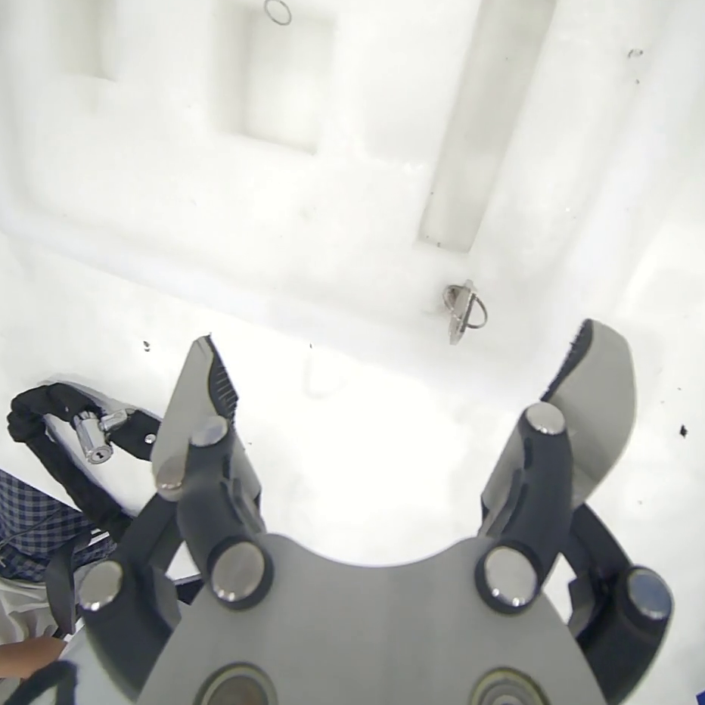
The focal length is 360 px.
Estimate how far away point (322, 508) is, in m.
0.287
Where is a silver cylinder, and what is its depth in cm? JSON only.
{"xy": [94, 436], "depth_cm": 27.2}
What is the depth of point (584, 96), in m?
0.115
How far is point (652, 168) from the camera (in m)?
0.114
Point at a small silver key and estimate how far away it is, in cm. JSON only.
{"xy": [464, 305], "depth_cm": 15.0}
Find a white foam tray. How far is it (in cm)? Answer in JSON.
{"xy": [144, 189], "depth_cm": 16.7}
